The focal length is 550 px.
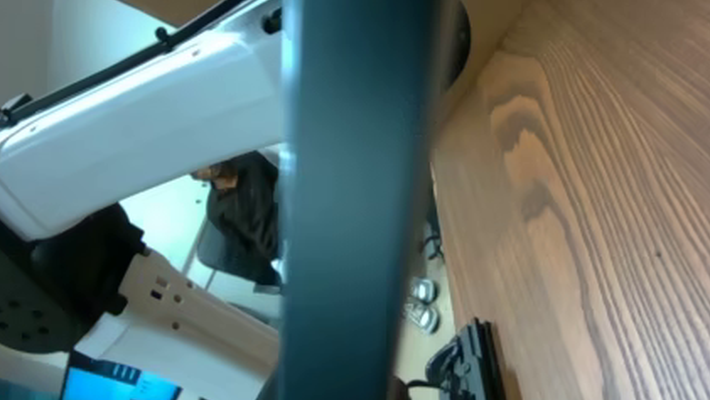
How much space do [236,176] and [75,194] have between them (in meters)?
2.589

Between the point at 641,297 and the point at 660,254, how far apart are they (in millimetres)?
35

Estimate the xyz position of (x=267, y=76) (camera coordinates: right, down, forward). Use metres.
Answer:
(-0.036, -0.050, 0.217)

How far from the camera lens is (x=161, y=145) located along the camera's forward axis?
0.798 ft

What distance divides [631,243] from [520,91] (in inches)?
12.12

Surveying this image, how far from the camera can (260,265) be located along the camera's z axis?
2865 millimetres

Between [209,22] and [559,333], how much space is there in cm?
38.7

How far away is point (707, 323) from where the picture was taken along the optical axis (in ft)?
1.167

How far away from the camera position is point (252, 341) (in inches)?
14.84

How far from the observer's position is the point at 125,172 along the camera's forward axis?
25.3cm

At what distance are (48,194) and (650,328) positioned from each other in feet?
1.285

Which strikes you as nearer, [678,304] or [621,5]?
[678,304]

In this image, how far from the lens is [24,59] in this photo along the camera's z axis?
9.645 ft

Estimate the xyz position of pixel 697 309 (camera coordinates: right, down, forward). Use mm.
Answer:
(221, 71, 366)

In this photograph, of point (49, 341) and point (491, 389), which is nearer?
point (49, 341)

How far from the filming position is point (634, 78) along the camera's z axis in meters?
0.499

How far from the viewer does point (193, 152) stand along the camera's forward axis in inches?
9.61

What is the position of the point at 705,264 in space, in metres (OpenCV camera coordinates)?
(0.230, 0.042, 0.371)

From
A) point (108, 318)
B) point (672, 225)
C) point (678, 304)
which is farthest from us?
point (672, 225)

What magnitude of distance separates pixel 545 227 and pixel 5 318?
0.458m

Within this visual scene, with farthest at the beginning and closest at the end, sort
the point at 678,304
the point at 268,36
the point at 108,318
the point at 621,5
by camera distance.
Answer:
the point at 621,5 → the point at 678,304 → the point at 108,318 → the point at 268,36

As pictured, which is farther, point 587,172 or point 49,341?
point 587,172

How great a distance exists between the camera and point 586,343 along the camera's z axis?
1.456 feet
